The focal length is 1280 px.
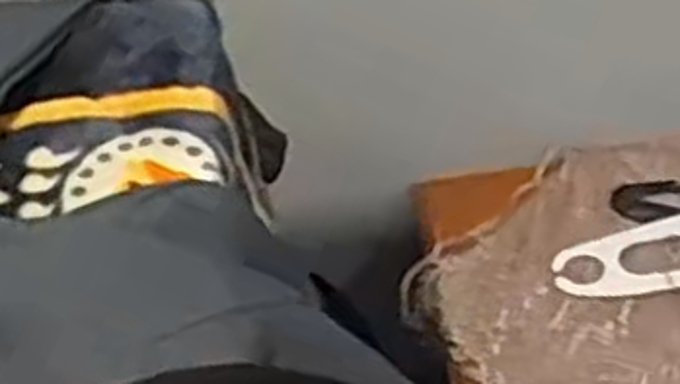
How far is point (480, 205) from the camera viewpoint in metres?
1.162

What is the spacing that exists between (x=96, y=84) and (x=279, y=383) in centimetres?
19.9

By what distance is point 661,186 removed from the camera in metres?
1.145

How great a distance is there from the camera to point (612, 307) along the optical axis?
1068mm

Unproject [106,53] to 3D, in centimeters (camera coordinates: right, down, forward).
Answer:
(-11.9, -7.1, 66.9)

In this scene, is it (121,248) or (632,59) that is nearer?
(121,248)

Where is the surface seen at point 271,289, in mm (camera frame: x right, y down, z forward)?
(-31, 45, 599)

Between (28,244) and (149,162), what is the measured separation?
0.076 m

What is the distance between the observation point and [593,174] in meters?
1.150

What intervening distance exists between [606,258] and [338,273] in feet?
1.248

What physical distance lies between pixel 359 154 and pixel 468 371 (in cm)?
30.6

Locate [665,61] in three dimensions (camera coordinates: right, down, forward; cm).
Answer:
(29.9, -12.0, 116.3)

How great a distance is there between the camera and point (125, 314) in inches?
22.10

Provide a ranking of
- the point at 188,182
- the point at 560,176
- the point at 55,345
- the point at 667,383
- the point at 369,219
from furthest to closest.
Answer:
1. the point at 369,219
2. the point at 560,176
3. the point at 667,383
4. the point at 188,182
5. the point at 55,345

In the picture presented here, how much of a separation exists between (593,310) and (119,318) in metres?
0.597

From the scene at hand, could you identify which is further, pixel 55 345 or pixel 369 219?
pixel 369 219

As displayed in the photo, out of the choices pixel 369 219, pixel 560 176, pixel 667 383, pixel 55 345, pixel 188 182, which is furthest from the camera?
pixel 369 219

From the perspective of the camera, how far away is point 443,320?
1.087 metres

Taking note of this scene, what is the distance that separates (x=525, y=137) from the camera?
1.265 meters

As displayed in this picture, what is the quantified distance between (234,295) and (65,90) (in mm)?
152

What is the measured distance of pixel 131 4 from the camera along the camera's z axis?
693 mm

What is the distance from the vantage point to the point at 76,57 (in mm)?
663

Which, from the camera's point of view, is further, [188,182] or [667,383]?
[667,383]
